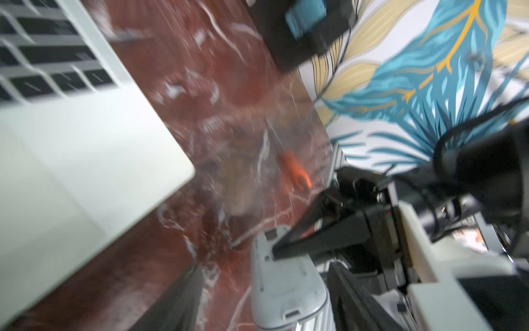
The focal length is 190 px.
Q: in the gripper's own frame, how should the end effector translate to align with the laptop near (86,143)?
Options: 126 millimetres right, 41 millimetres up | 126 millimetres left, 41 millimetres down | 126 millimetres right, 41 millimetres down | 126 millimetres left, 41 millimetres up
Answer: 126 millimetres left, 41 millimetres up
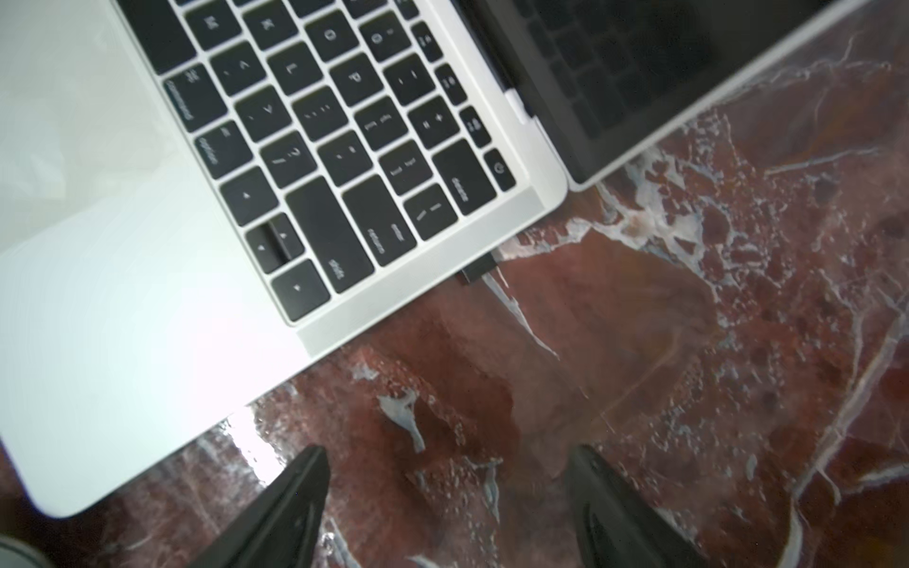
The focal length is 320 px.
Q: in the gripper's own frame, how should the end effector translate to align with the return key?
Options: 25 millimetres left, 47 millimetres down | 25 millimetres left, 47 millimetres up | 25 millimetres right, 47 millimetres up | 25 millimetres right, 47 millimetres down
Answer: 25 millimetres left, 47 millimetres up
